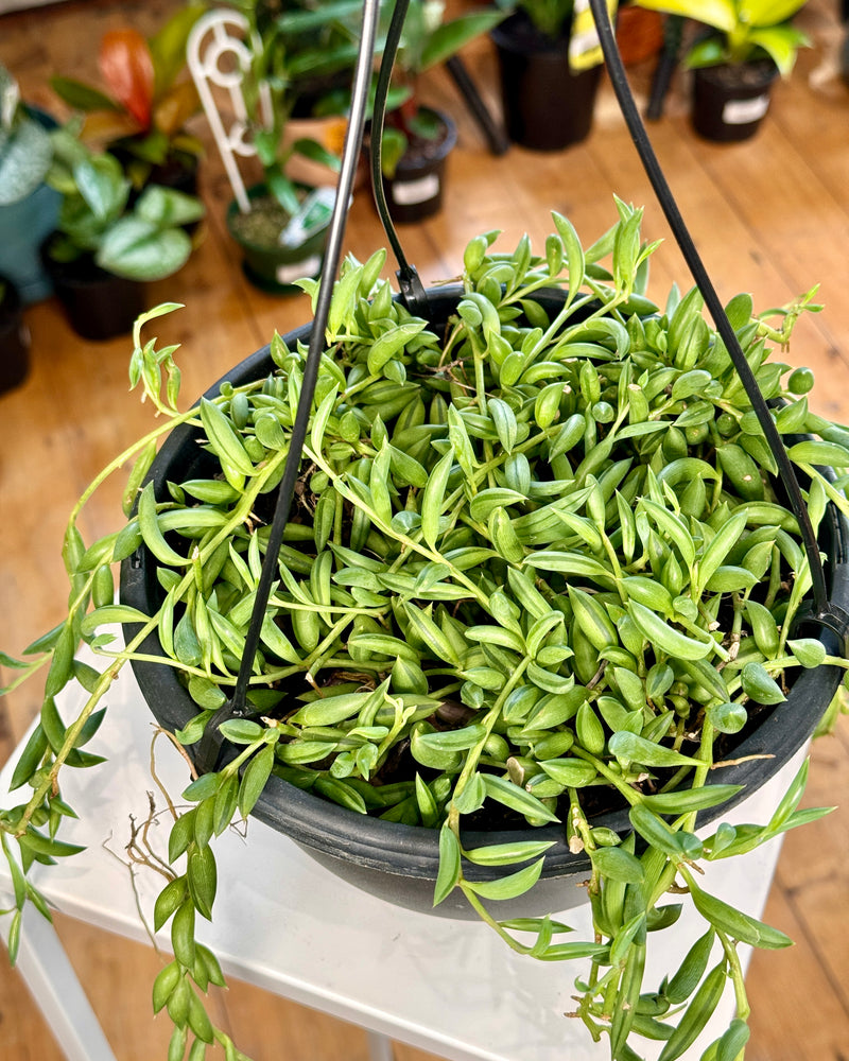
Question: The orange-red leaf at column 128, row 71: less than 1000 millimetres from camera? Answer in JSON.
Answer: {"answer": false}

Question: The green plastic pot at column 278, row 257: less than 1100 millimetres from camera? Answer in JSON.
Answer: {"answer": false}

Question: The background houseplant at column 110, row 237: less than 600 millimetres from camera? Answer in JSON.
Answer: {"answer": false}

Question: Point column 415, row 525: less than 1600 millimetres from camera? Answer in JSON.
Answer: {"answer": true}

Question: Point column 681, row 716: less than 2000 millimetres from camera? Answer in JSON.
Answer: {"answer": true}

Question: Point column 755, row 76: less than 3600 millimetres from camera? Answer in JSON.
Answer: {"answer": true}

